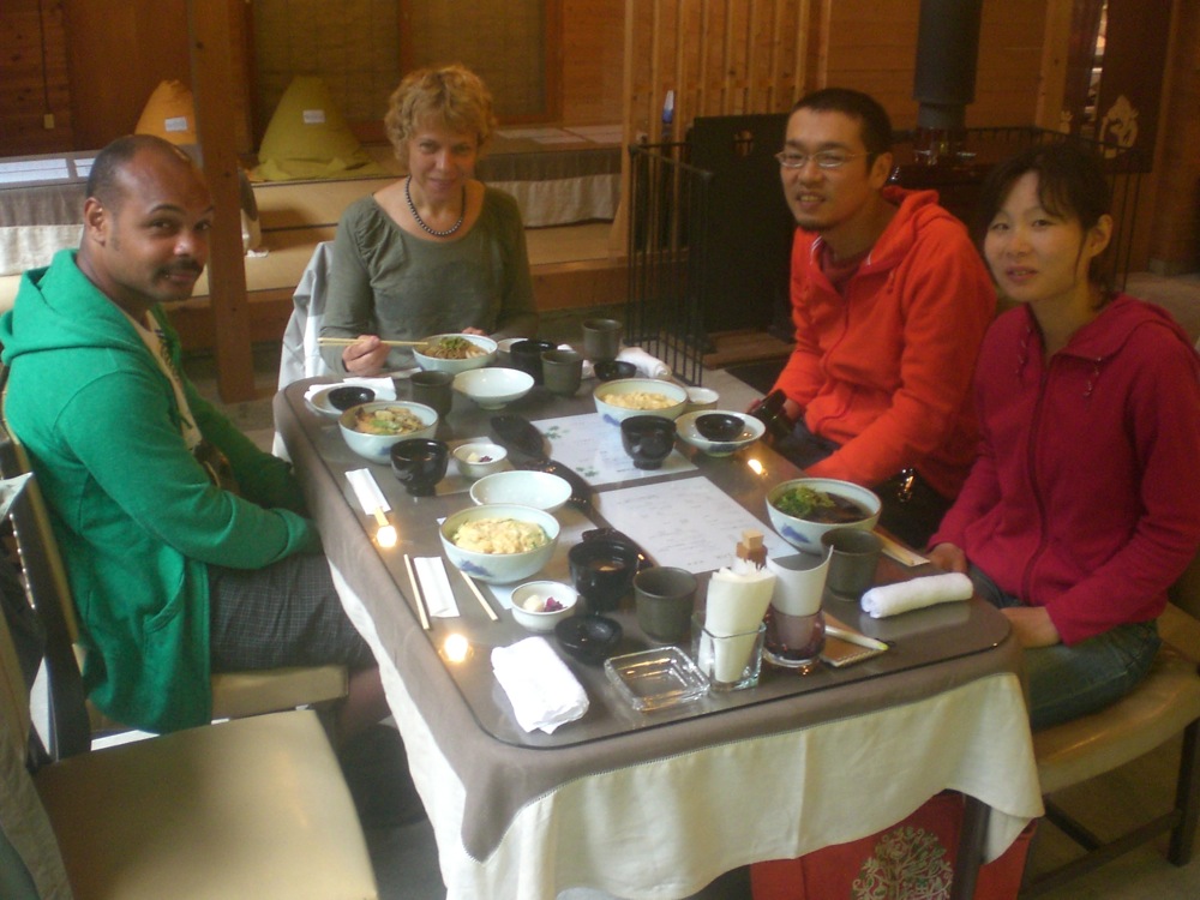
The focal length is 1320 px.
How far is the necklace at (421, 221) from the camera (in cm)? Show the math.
Endpoints: (405, 202), (467, 202)
Physical size ≈ 11.8 cm
Apparent size = 467 - 405 = 62 px
Distance = focal length × physical size / apparent size = 1320 × 11.8 / 62 = 251.2 cm
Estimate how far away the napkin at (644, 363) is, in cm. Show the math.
Endpoints: (620, 349), (672, 378)
Physical size ≈ 11.2 cm
Apparent size = √((672 - 620)² + (378 - 349)²) = 60 px
Distance = focal length × physical size / apparent size = 1320 × 11.2 / 60 = 246.4 cm
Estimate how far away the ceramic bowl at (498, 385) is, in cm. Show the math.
Endpoints: (453, 387), (534, 382)
Physical size ≈ 14.4 cm
Apparent size = √((534 - 453)² + (387 - 382)²) = 81 px
Distance = focal length × physical size / apparent size = 1320 × 14.4 / 81 = 234.7 cm
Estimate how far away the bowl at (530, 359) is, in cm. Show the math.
Endpoints: (514, 341), (542, 384)
Physical size ≈ 9.6 cm
Apparent size = √((542 - 514)² + (384 - 341)²) = 51 px
Distance = focal length × physical size / apparent size = 1320 × 9.6 / 51 = 248.5 cm
